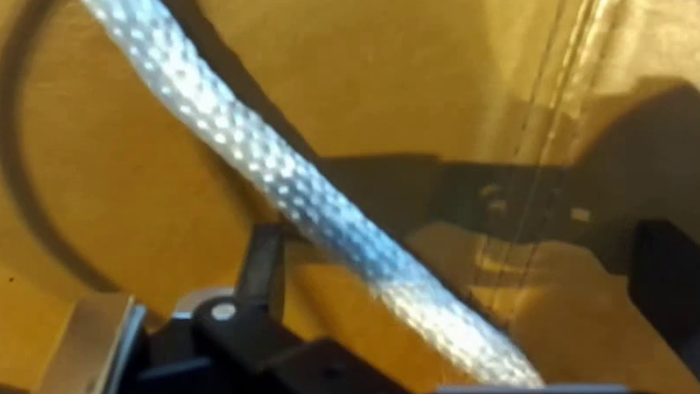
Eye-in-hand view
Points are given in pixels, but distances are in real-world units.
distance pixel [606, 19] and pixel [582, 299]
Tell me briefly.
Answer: Somewhere around 7.3 centimetres.
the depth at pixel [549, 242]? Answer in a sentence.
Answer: It's roughly 16.4 centimetres from the lens.
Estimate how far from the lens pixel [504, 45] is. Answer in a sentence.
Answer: It's roughly 14.4 centimetres from the lens.
